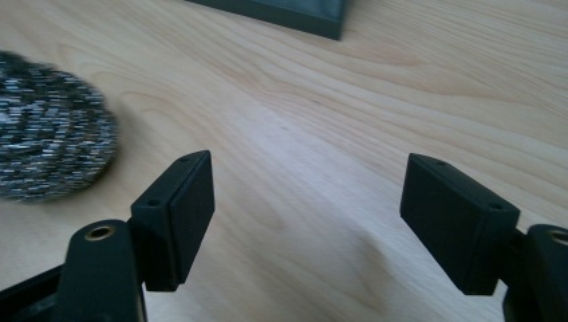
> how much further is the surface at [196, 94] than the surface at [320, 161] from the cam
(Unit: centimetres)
About 2.7 cm
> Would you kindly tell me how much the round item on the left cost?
Sorry, the photo can't show its price.
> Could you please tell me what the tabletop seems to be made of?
It seems to be made of light-coloured wood, or something with a wood-grain finish.
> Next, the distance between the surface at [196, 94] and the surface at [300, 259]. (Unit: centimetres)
About 10.9 cm
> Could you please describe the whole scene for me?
Two black gripper fingers reach in from the lower corners over a pale surface with a wood-grain pattern. A round, dark, shiny mesh-like item, resembling a scouring pad, is partly visible on the left. Part of a dark, straight-edged object shows at the top edge.
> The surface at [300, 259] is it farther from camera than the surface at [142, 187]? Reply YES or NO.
NO
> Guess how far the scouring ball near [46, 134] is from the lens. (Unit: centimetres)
About 11.7 cm
